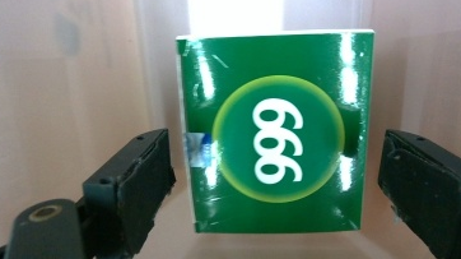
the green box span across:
7.5 centimeters
